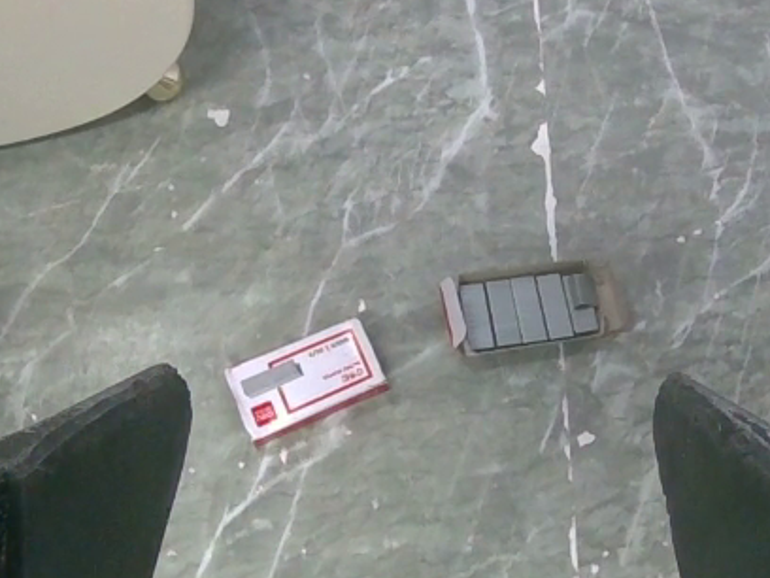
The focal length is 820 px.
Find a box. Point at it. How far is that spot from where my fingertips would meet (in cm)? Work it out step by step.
Where the fingertips would meet: pixel (417, 386), depth: about 14.9 cm
Box: pixel (316, 374), depth: about 38.4 cm
Ahead = object depth - fingertip depth = 38.4 - 14.9 = 23.5 cm
Right of the fingertips: about -5.7 cm
Down from the fingertips: about 2.2 cm
Total distance = sqrt(ahead^2 + right^2 + down^2) = sqrt(23.5^2 + (-5.7)^2 + 2.2^2) = 24.3 cm
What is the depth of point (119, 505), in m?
0.12
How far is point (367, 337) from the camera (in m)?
0.41
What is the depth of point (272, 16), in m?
0.47
